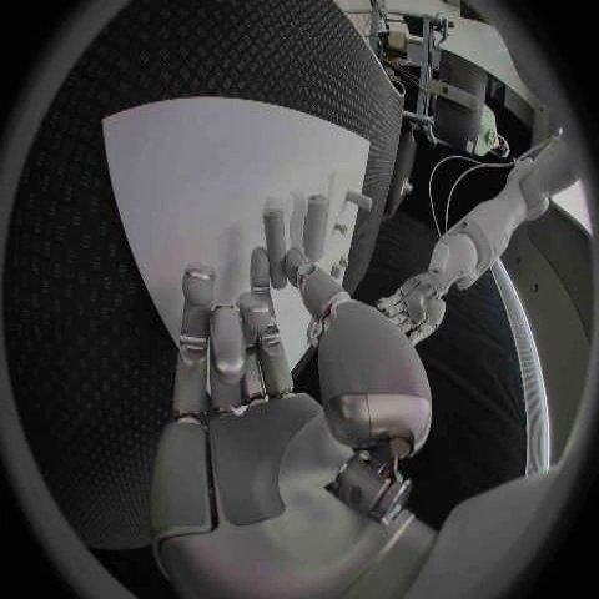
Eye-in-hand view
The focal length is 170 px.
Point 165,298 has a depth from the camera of 10.1 centimeters.
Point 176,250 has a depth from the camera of 9.7 centimeters.
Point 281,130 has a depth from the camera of 12.1 centimeters.
